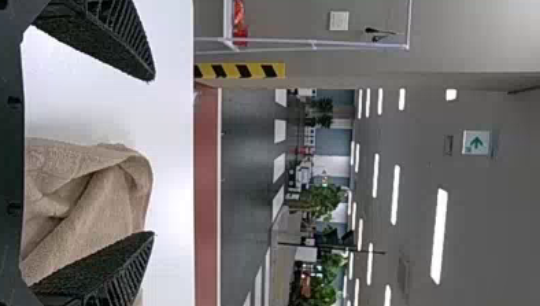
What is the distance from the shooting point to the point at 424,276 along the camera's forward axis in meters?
4.476

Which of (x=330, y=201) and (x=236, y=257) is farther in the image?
(x=330, y=201)

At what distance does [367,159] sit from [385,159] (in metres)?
2.040

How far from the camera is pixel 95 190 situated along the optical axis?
35.8 centimetres

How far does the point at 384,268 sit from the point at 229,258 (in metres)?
4.750

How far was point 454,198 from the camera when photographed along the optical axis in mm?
3613

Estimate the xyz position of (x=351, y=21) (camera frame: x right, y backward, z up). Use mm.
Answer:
(562, -2035, 906)

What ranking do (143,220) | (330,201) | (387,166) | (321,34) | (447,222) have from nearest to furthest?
(143,220) → (321,34) → (447,222) → (387,166) → (330,201)

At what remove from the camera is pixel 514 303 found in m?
2.435

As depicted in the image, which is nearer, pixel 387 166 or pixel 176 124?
pixel 176 124

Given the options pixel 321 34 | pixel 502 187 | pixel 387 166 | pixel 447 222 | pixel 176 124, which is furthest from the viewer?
pixel 387 166

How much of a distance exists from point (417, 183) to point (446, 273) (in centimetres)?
169.5

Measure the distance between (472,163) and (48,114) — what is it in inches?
149.48

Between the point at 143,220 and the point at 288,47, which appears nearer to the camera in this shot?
the point at 143,220

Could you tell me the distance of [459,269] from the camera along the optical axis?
337.4cm

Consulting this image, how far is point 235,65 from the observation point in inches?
85.82

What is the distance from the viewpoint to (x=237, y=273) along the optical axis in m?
4.160

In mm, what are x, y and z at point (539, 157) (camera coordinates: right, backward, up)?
(2064, -2229, -32)

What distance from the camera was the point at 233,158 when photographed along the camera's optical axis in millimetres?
3803

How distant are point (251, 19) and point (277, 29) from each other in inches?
8.07

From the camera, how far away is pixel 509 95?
102.86 inches

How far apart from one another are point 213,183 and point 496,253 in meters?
2.797

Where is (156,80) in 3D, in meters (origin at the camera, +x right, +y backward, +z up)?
(-0.194, -0.512, 0.125)
